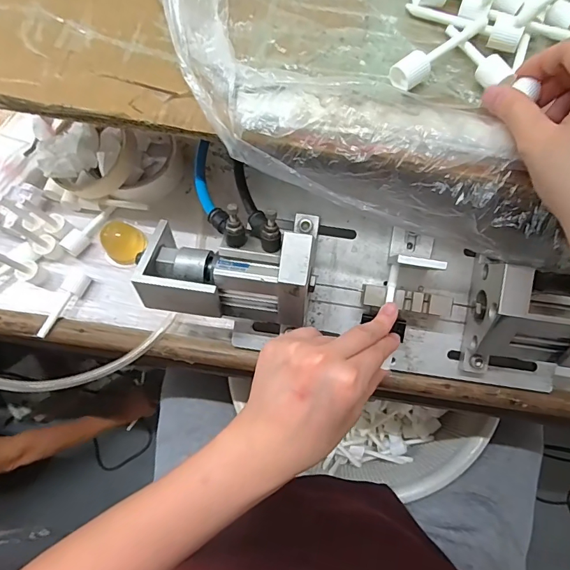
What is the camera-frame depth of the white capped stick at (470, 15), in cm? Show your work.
Edge pixels: (411, 0), (518, 43)
True span across the line of sight: about 8.1 cm
Span in pixels = sqrt((518 - 411)^2 + (43 - 0)^2) = 115 px
Focal length: about 410 px
Distance = focal length * true span / span in pixels = 410 * 8.1 / 115 = 28.9 cm
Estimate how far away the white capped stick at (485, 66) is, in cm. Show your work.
Edge pixels: (451, 25), (493, 84)
True span across the line of sight: about 4.9 cm
Span in pixels = sqrt((493 - 451)^2 + (84 - 25)^2) = 72 px
Distance = focal length * true span / span in pixels = 410 * 4.9 / 72 = 27.9 cm
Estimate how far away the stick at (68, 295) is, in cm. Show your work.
Edge pixels: (83, 271), (39, 338)
True span across the line of sight: about 7.2 cm
Span in pixels = sqrt((83 - 39)^2 + (338 - 271)^2) = 80 px
Distance = focal length * true span / span in pixels = 410 * 7.2 / 80 = 36.9 cm
